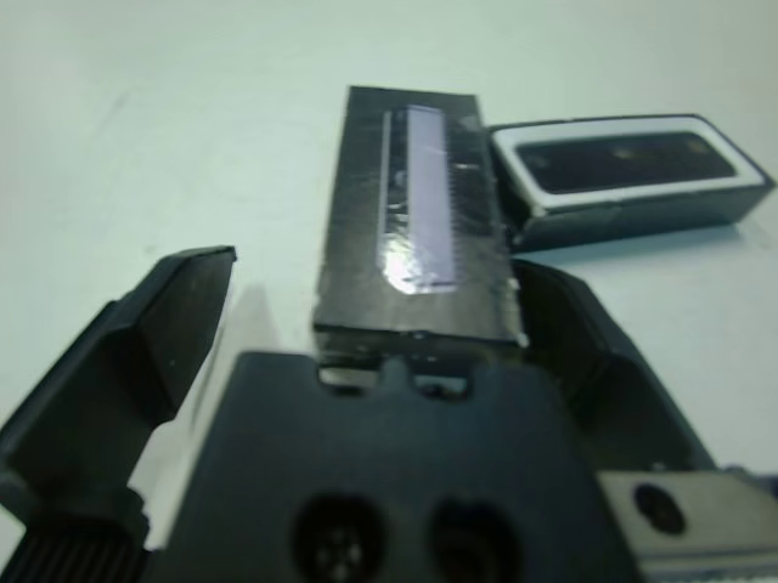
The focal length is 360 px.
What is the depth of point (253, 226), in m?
0.15
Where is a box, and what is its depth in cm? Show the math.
Pixel: (415, 261)
Edges: (328, 227), (501, 227)
Apparent size = 501 - 328 = 173 px
True size ~ 5.2 cm
Depth = focal length * true size / apparent size = 360 * 5.2 / 173 = 10.8 cm
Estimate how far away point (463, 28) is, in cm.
25.1
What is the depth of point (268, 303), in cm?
12.8
